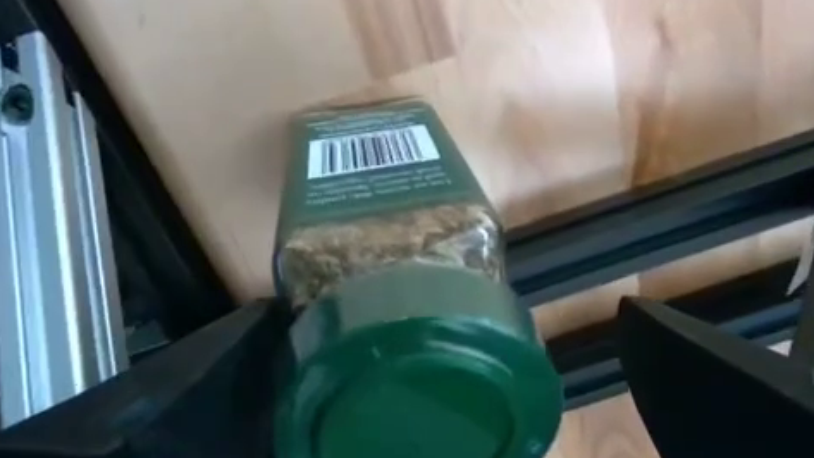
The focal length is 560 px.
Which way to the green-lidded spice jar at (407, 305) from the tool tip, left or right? From what I can see, left.
